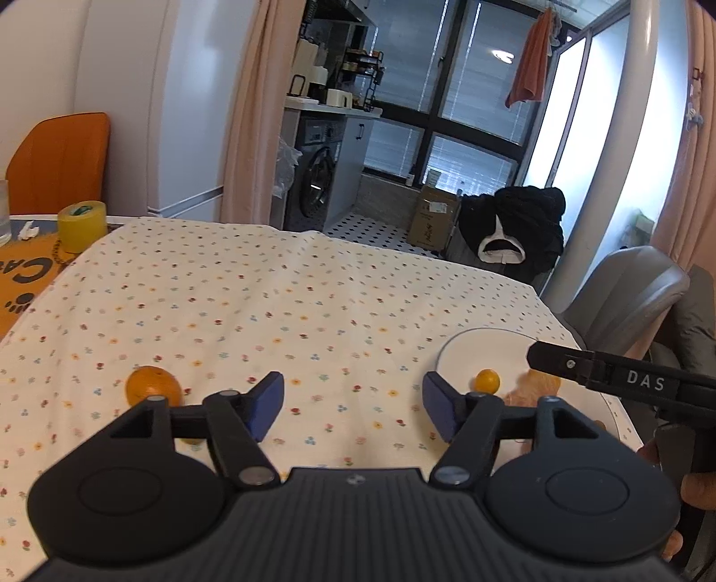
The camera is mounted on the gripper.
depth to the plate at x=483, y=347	12.5 inches
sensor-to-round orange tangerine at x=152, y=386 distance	7.4 inches
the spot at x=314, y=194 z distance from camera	73.7 inches
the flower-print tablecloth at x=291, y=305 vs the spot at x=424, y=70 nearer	the flower-print tablecloth at x=291, y=305
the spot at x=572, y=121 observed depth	55.0 inches
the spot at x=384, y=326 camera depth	14.3 inches
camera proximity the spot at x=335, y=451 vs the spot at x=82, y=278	the spot at x=335, y=451
